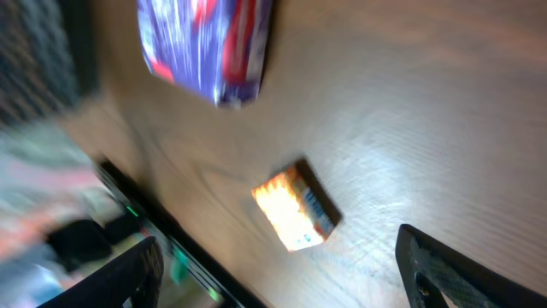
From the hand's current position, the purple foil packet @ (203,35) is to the left.
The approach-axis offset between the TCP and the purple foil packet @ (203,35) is 150 millimetres.
